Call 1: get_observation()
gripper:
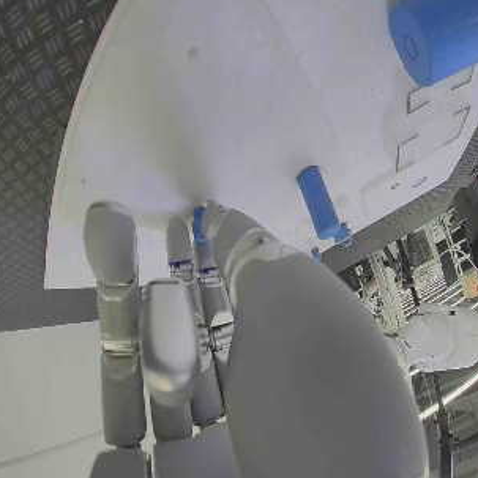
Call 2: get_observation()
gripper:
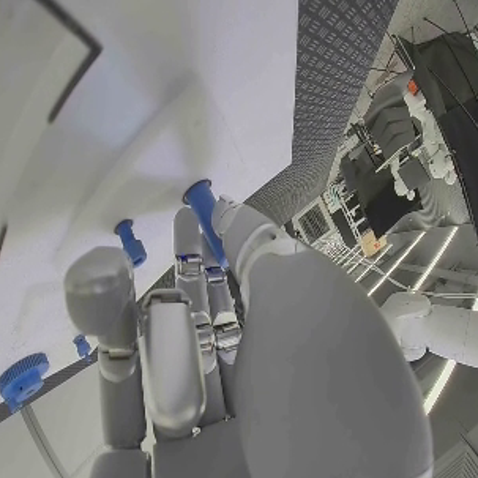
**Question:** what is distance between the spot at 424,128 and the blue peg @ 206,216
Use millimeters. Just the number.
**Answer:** 2503

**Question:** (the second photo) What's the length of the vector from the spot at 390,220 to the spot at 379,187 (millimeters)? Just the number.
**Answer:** 356

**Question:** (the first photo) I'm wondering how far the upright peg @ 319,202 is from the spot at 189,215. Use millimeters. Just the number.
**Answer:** 86

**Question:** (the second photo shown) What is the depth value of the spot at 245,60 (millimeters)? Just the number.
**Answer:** 86

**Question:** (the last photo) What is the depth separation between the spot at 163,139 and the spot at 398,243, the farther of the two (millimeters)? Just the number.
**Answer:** 2693

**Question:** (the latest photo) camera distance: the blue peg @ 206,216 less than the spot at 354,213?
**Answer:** yep

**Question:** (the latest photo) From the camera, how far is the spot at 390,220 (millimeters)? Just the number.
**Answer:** 2134

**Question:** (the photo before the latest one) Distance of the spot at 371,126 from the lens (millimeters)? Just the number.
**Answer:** 124

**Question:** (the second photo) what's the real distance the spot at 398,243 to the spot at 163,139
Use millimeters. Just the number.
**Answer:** 3696

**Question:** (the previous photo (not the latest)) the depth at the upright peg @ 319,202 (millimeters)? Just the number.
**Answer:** 127

